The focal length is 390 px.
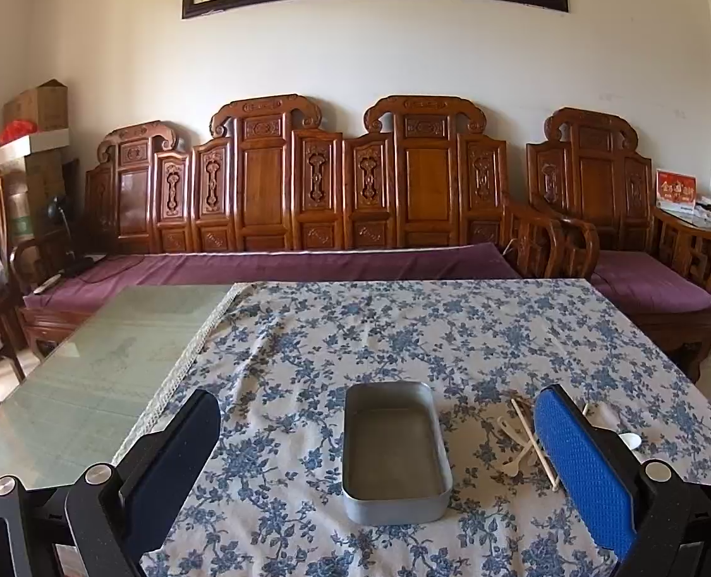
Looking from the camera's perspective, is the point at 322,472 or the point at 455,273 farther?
the point at 455,273

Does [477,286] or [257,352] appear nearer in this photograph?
[257,352]

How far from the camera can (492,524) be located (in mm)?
371

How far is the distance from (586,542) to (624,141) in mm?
1834

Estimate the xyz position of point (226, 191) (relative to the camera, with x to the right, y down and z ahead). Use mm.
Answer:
(-590, -437, 1665)

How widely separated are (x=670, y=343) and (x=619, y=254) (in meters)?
0.53

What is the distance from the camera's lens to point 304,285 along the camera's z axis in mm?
1023

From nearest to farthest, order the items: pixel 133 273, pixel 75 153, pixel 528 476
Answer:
1. pixel 528 476
2. pixel 133 273
3. pixel 75 153

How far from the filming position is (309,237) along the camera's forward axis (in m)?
1.68

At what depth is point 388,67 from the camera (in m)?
1.50

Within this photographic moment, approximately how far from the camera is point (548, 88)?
1.45 m

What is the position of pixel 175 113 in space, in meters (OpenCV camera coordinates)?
(-0.894, -0.846, 1.622)

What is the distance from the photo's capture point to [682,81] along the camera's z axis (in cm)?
129.6

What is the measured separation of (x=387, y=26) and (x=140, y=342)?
1550 mm

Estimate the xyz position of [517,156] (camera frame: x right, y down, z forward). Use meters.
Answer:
(0.735, -0.604, 1.589)

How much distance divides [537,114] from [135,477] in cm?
187.8

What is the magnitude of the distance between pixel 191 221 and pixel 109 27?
1.26 meters

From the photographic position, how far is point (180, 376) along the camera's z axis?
2.167 ft

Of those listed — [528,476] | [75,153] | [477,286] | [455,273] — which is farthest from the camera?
[75,153]

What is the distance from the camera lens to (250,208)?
1.67 m

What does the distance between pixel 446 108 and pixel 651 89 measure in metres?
1.15

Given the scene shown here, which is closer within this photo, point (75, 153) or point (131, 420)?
point (131, 420)

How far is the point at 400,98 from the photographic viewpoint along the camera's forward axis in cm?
151.1
